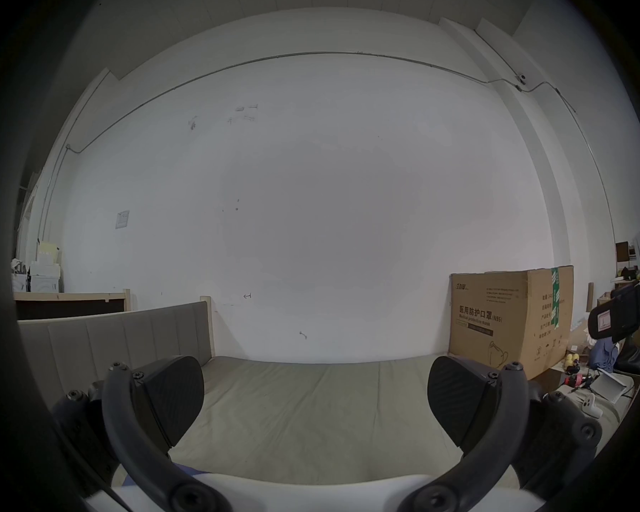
Estimate depth: point (320, 119).
(A) 49.4 inches (B) 31.4 inches
Answer:
(A) 49.4 inches
What's the depth to point (449, 148)?
(A) 78.8 inches (B) 46.8 inches
Answer:
(B) 46.8 inches
What's the depth to point (409, 143)?
(A) 20.2 inches (B) 31.0 inches (C) 47.5 inches
Answer:
(C) 47.5 inches
From the camera, how far is point (378, 341)?
(A) 42.9 inches (B) 22.1 inches
Answer:
(A) 42.9 inches
Where along the depth axis is point (269, 208), counting from the camera?
(A) 93.4 inches (B) 47.2 inches (C) 184.5 inches
Answer:
(B) 47.2 inches
